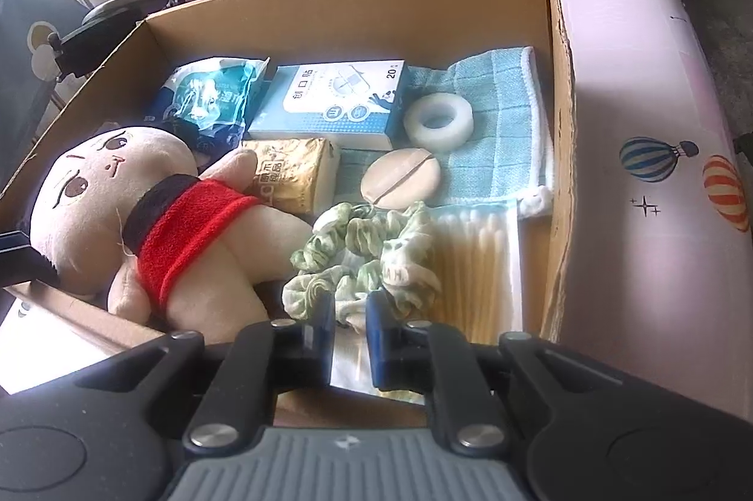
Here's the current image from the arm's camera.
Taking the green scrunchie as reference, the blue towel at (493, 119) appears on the right side in the photo.
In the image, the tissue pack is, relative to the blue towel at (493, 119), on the left.
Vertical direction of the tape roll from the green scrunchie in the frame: up
